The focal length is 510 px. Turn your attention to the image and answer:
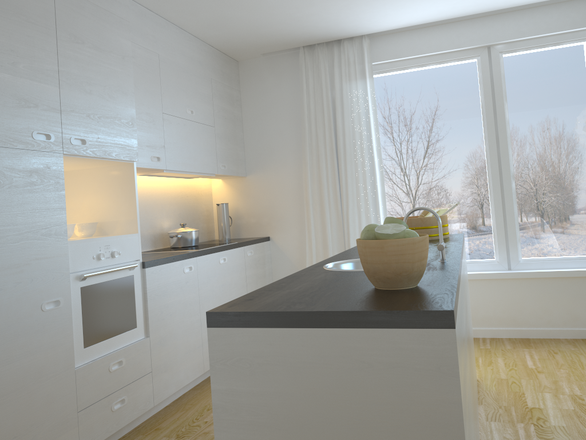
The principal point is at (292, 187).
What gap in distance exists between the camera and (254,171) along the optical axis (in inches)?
196

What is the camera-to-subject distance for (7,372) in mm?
2086

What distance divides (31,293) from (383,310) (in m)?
1.75

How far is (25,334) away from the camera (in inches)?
86.0

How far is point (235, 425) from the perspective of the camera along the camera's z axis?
4.10ft

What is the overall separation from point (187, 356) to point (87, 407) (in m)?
0.92

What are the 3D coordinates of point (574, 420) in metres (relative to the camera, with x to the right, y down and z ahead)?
(1.45, 1.20, 2.61)

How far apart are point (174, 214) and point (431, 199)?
2275 millimetres

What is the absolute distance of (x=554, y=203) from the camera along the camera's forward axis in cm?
418

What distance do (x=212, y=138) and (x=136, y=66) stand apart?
1.10 m

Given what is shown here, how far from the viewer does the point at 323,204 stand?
4.64 m

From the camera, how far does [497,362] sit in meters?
3.59

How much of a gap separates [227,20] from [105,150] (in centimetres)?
171

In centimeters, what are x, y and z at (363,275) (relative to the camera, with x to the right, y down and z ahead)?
(24, 30, 173)

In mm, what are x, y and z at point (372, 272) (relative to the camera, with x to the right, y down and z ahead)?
(220, 233, 1399)

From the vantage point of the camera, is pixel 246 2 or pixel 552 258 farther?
pixel 552 258

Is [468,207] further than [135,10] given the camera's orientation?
Yes

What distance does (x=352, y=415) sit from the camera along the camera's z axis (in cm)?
115

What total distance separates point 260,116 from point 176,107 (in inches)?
48.3

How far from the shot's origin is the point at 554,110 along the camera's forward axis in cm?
420

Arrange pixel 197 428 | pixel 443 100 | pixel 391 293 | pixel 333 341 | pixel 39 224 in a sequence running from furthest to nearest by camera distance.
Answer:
pixel 443 100 > pixel 197 428 > pixel 39 224 > pixel 391 293 > pixel 333 341

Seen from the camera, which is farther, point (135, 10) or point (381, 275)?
point (135, 10)

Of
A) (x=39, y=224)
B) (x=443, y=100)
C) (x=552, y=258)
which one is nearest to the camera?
(x=39, y=224)
